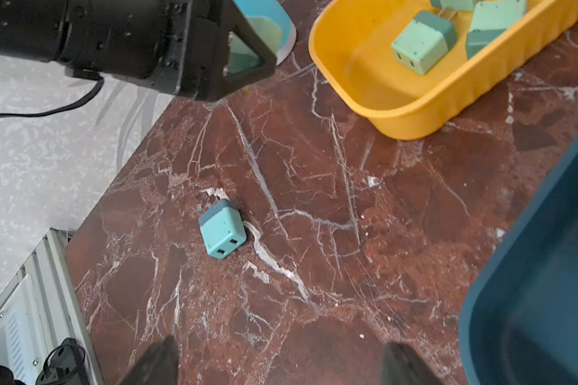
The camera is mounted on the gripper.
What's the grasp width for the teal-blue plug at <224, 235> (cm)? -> 4.6
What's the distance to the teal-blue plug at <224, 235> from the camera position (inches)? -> 14.9
